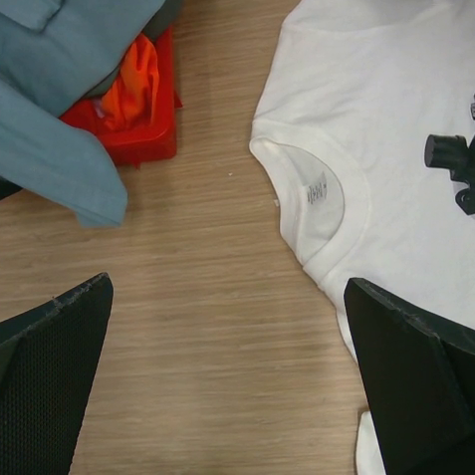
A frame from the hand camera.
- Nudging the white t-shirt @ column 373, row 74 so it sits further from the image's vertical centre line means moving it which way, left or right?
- Right
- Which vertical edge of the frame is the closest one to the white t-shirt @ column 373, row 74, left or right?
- Right
